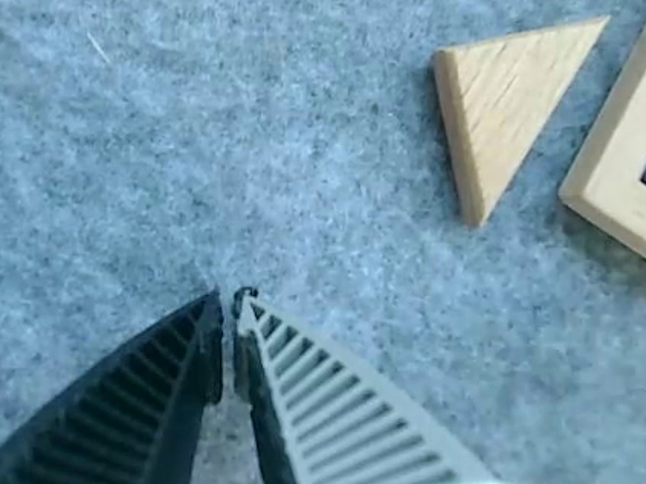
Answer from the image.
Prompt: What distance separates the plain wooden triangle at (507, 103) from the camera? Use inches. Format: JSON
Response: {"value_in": 5.1}

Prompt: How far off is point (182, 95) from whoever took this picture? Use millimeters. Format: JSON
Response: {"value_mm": 124}

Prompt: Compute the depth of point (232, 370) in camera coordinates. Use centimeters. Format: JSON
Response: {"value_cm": 12.8}

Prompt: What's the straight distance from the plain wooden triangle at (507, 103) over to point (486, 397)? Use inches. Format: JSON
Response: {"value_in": 2.3}

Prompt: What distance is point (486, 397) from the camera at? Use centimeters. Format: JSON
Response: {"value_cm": 14.2}

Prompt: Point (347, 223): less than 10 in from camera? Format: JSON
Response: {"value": true}

